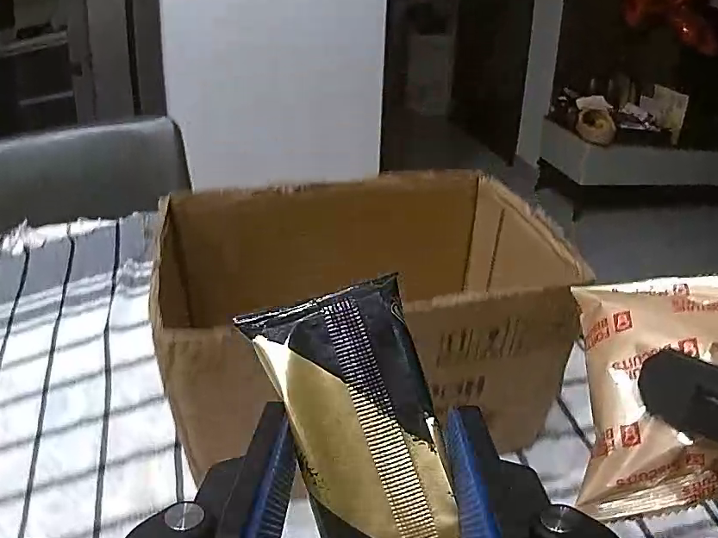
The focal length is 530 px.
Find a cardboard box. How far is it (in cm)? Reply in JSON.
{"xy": [485, 269], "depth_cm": 39.9}
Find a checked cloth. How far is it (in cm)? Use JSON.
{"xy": [25, 416], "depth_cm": 35.2}
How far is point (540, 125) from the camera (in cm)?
251.4
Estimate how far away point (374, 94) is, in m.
1.42
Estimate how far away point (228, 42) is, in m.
1.23
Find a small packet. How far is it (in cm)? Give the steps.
Pixel: (341, 362)
Edges: (305, 483), (442, 442)
Size in the image = √((442 - 305)² + (483 - 442)²) = 143 px
True size ≈ 3.1 cm
Distance from the camera = focal length · true size / size in the image = 530 · 3.1 / 143 = 11.5 cm
